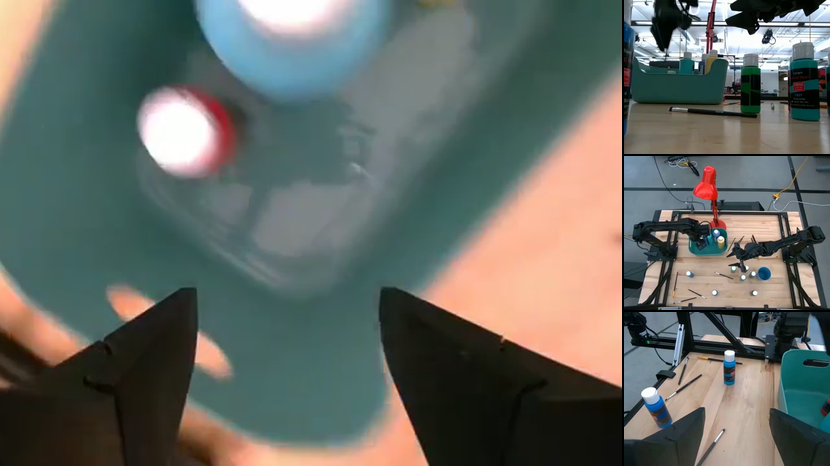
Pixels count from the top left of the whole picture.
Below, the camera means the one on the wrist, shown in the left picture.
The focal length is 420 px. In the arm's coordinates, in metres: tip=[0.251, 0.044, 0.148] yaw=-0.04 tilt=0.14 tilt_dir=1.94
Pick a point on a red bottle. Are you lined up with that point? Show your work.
Red bottle: at (180, 130)
Where the gripper would land: (283, 213)
Error right in the picture ≈ -0.039 m
Error up in the picture ≈ 0.047 m
Picture right, in the arm's axes = (cos(yaw), sin(yaw)) = (cos(-0.04), sin(-0.04)) = (0.999, -0.040)
Picture up, in the arm's axes = (-sin(yaw), cos(yaw)) = (0.040, 0.999)
Move = error right · picture right + error up · picture up = -0.039 · (0.999, -0.040) + 0.047 · (0.040, 0.999) = (-0.037, 0.049) m
New position = tip + move = (0.251, 0.044) + (-0.037, 0.049) = (0.214, 0.093) m
Length of the move = √((-0.037)² + 0.049²) = 0.061 m
Lined up (within 0.02 m)? 0.061 ≥ 0.02, so no
